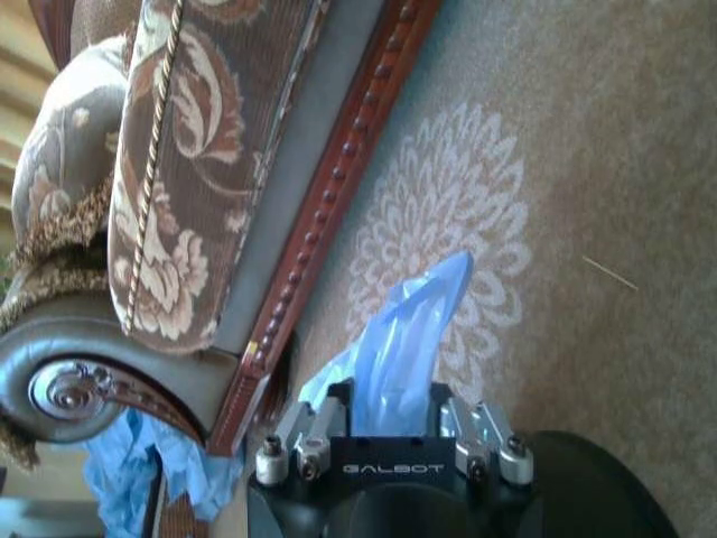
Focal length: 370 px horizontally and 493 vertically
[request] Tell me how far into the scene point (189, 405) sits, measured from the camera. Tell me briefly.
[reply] 34 inches from the camera.
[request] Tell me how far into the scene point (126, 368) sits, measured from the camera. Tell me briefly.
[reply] 30 inches from the camera.
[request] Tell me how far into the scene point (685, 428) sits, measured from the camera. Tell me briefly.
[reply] 12 inches from the camera.
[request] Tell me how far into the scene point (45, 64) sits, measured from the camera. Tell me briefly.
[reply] 74 inches from the camera.
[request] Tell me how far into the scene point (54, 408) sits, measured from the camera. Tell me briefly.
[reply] 30 inches from the camera.
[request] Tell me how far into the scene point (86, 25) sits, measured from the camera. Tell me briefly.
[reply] 48 inches from the camera.
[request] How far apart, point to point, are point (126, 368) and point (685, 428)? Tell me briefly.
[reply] About 36 inches, straight-line.
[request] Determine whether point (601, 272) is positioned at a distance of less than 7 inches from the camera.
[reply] no
